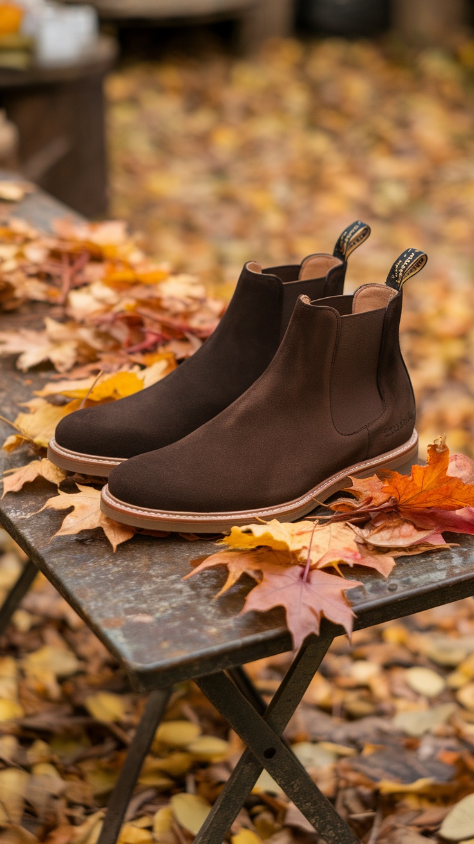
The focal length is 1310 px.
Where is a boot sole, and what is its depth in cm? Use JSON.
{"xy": [263, 514], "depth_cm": 116.3}
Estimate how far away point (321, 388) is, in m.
1.191
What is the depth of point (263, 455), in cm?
117.2
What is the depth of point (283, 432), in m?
1.182
